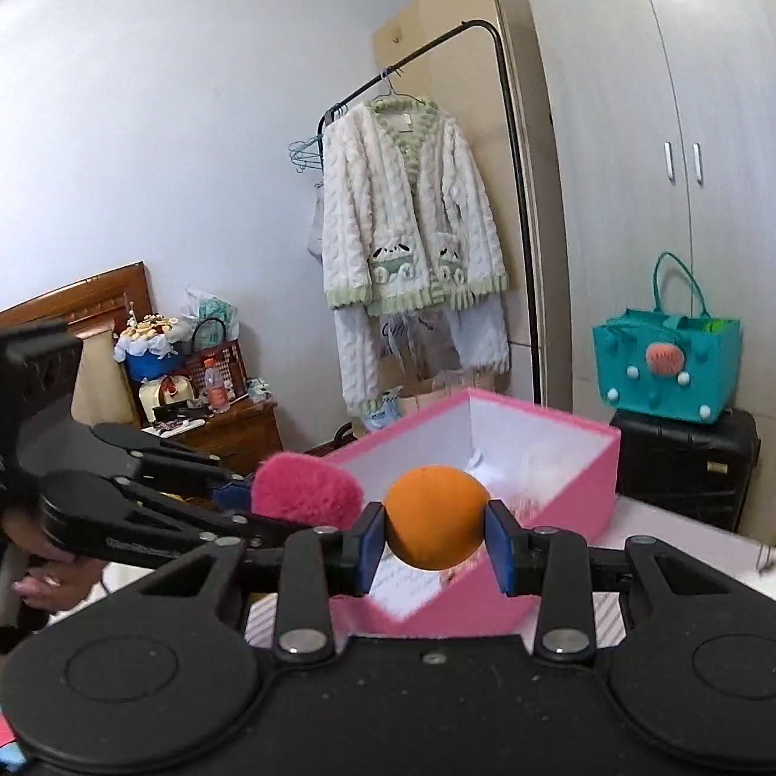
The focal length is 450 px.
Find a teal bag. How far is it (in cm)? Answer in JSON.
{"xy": [662, 365], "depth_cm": 83.7}
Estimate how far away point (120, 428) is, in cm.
22.7
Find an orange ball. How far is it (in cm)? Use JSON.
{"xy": [433, 505], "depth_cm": 13.7}
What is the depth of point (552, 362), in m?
1.46
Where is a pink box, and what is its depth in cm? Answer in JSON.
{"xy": [466, 607], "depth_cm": 28.3}
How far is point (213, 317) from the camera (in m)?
1.42
